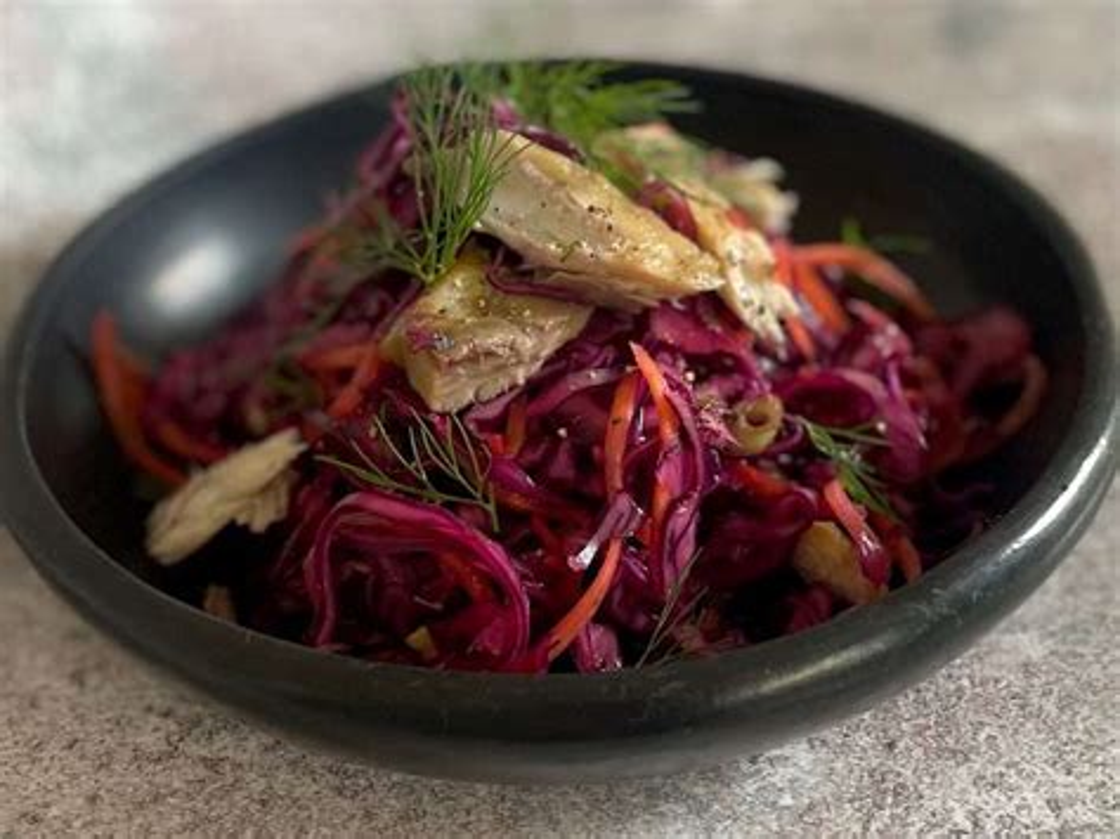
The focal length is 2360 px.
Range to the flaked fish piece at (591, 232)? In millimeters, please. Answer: It's roughly 424 mm from the lens.
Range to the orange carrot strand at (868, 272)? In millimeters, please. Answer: It's roughly 514 mm from the lens.
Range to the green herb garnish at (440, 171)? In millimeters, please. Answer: It's roughly 436 mm from the lens.
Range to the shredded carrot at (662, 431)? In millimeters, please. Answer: It's roughly 419 mm from the lens.
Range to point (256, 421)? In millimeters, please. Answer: It's roughly 488 mm from the lens.
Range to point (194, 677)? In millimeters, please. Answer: It's roughly 391 mm from the lens.
